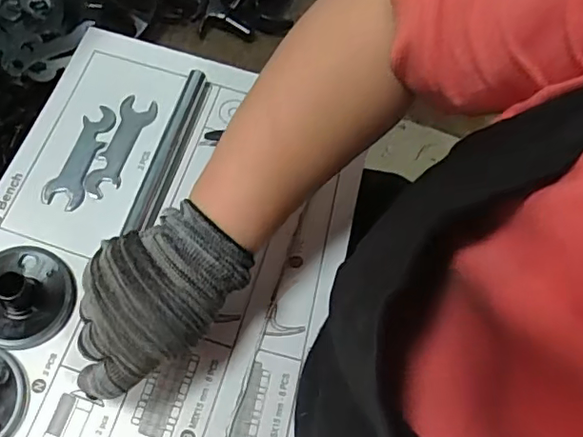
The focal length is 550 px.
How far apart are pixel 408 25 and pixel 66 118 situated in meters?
0.27

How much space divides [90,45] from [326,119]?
0.816 feet

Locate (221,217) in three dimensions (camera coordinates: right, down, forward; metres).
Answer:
(-0.043, -0.001, 0.330)

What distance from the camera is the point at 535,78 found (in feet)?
0.87

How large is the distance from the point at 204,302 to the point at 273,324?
0.280 feet

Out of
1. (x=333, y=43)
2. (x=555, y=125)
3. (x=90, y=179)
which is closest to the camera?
(x=555, y=125)

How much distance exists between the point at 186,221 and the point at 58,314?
125 mm

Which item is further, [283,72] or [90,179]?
[90,179]

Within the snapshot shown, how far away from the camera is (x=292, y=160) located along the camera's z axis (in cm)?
32.9

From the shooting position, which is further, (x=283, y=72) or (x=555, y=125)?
(x=283, y=72)

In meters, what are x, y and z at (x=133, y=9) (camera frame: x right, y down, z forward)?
(-0.151, -0.200, 0.514)

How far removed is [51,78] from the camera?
1.517ft

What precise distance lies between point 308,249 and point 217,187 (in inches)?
4.12

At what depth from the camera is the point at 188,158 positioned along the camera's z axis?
42.5 cm

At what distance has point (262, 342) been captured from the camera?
37.1 cm

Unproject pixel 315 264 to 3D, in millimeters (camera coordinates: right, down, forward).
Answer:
(16, 33, 404)

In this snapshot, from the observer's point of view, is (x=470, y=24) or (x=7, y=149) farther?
(x=7, y=149)

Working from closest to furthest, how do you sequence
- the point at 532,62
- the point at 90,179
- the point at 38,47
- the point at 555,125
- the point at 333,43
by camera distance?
the point at 555,125 < the point at 532,62 < the point at 333,43 < the point at 90,179 < the point at 38,47

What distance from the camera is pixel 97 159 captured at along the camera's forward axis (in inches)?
16.13

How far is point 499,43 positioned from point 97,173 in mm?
279

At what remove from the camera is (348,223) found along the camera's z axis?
424mm

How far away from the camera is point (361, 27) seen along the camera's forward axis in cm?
33.3

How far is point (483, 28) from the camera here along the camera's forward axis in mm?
279
